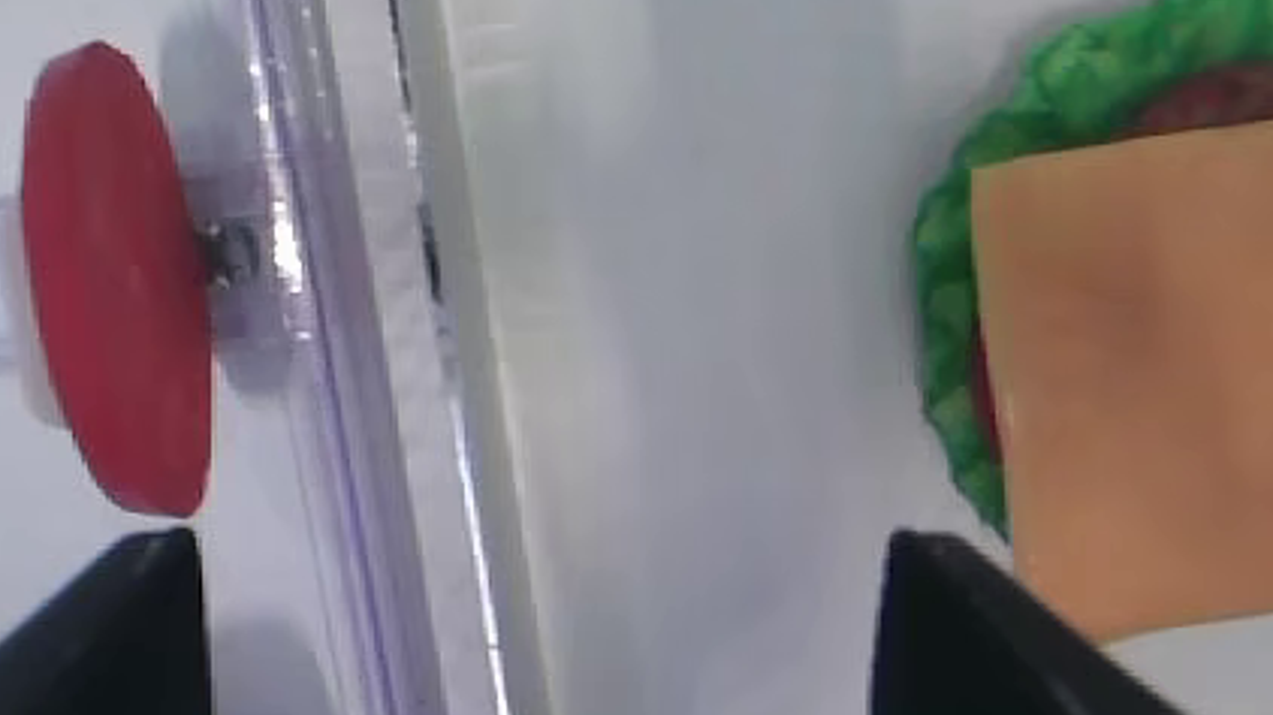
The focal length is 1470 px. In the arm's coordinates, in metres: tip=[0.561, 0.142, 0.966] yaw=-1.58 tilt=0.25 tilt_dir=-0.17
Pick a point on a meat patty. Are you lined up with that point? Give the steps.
Meat patty: pixel (1232, 95)
Going straight down, the gripper lands at: (494, 276)
Offset right in the picture: about 0.129 m
Offset up in the picture: about 0.037 m
Picture right, in the arm's axes = (cos(yaw), sin(yaw)) = (cos(-1.58), sin(-1.58)) = (-0.009, -1.000)
Picture up, in the arm's axes = (-sin(yaw), cos(yaw)) = (1.000, -0.009)
Move = offset right * picture right + offset up * picture up = 0.129 * (-0.009, -1.000) + 0.037 * (1.000, -0.009) = (0.036, -0.129) m
Target = tip + move = (0.561, 0.142) + (0.036, -0.129) = (0.597, 0.013) m
Length of the move = sqrt(0.036^2 + (-0.129)^2) = 0.134 m
Lined up (within 0.02 m)? 0.134 >= 0.02, so no
